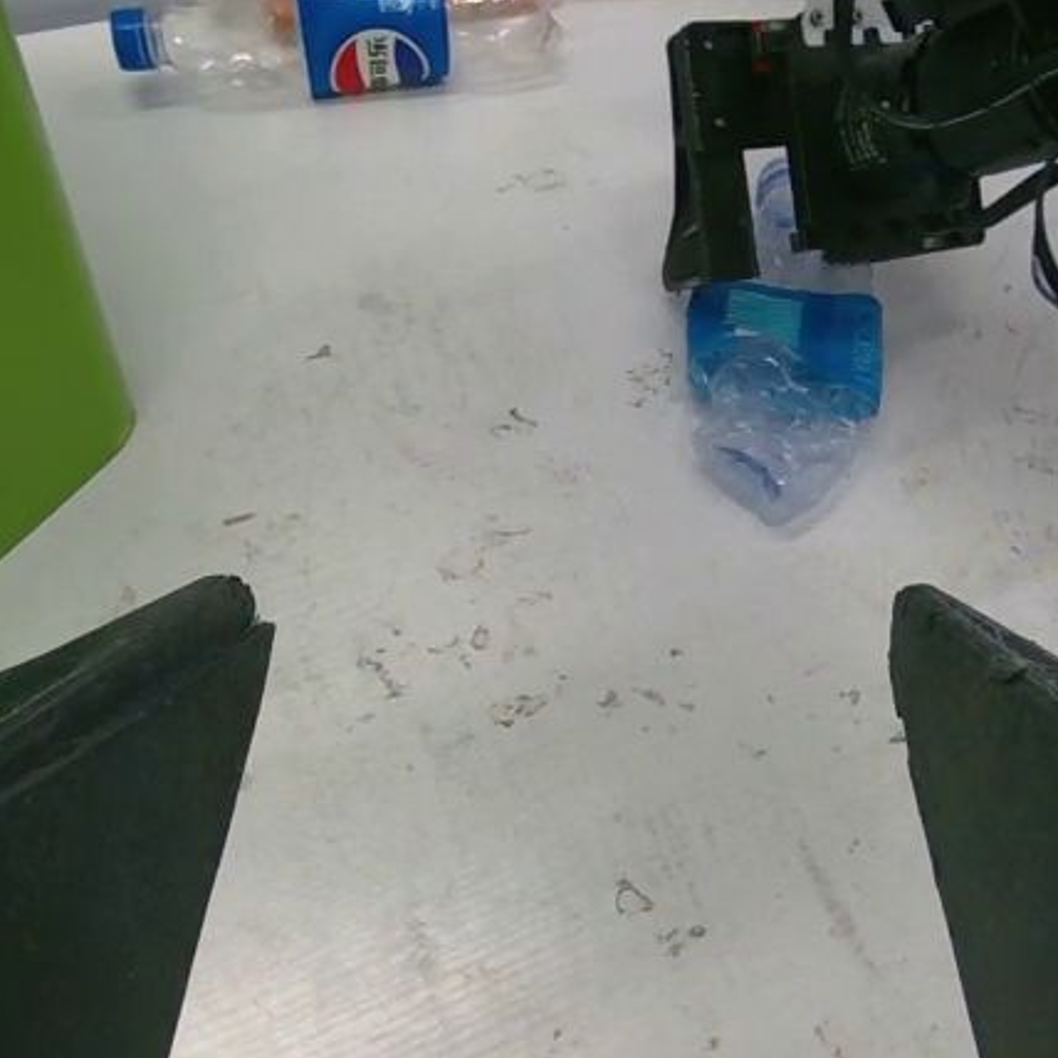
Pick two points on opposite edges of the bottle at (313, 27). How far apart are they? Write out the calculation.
Real size ≈ 23.7 cm
Edges: (110, 18), (556, 39)
Size in pixels = sqrt((556 - 110)^2 + (39 - 18)^2) = 446 px
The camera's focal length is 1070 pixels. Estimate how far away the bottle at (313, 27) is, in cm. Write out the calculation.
Distance from the camera = focal length * real size / size in pixels = 1070 * 23.7 / 446 = 56.9 cm
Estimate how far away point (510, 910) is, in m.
0.36
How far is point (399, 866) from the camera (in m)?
0.37
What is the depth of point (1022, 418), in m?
0.51
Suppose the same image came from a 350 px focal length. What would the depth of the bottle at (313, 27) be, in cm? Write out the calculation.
Distance from the camera = focal length * real size / size in pixels = 350 * 23.7 / 446 = 18.6 cm
